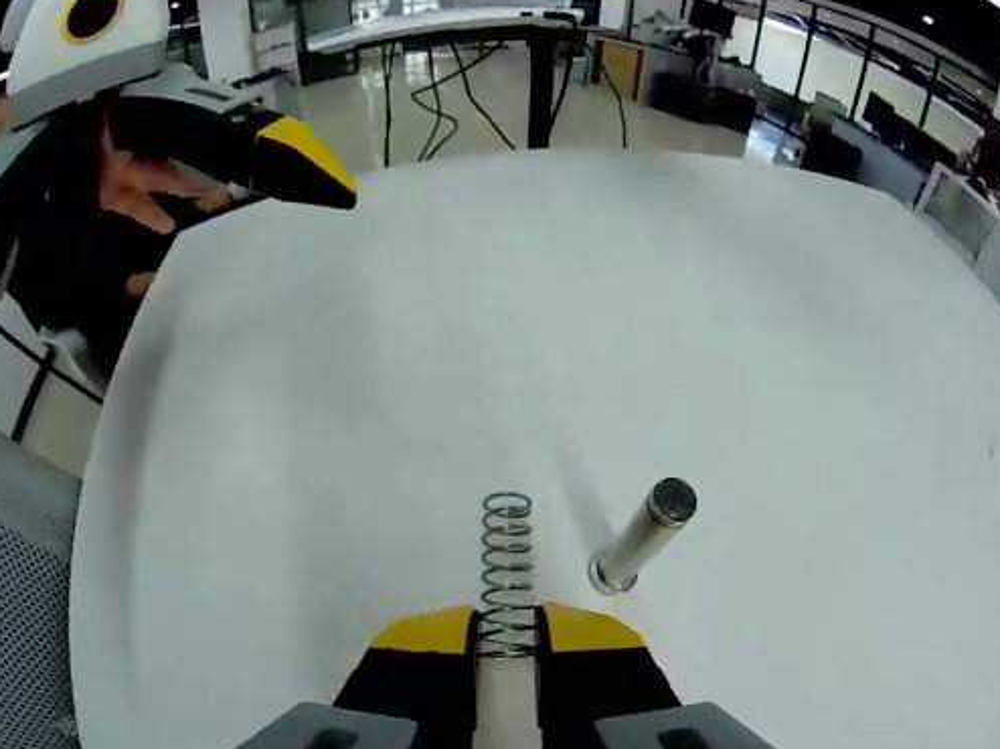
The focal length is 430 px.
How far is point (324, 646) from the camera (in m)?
0.12
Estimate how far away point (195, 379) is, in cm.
19.0
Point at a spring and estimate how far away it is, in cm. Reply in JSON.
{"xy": [509, 541], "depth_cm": 14.3}
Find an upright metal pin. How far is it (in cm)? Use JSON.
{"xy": [644, 533], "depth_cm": 9.6}
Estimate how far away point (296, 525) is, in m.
0.14
